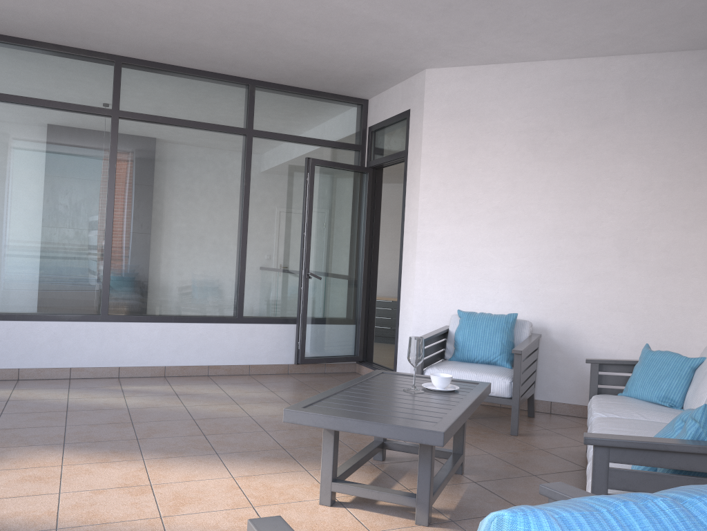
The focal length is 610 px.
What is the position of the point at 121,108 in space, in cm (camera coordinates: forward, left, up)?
(555, 211, 142)

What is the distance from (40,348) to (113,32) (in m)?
2.72

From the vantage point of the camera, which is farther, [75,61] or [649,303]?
[75,61]

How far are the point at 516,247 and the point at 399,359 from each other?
4.84 feet

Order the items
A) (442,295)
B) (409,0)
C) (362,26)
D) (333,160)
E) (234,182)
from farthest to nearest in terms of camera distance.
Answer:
(333,160) > (234,182) > (442,295) > (362,26) > (409,0)

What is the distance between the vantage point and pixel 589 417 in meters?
3.36

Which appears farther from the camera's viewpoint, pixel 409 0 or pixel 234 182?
pixel 234 182

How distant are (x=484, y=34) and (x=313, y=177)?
6.97 ft

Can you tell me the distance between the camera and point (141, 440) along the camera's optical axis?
3670 mm

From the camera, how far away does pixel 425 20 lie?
14.4 ft

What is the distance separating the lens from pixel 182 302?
228 inches

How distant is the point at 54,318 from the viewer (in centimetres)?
534

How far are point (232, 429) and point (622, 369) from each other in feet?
8.34

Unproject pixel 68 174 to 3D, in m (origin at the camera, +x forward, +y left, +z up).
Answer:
(5.39, 2.51, 0.80)

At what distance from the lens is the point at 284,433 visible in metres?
4.00

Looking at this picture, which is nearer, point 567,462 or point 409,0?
point 567,462

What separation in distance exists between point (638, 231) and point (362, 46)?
2646 mm

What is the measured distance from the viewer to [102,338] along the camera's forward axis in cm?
546

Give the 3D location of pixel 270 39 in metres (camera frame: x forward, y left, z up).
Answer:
(4.94, 0.67, 1.82)

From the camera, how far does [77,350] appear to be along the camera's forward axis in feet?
17.7

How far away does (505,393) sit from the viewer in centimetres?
429

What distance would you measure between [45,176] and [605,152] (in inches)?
186

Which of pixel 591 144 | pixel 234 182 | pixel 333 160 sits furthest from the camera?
pixel 333 160
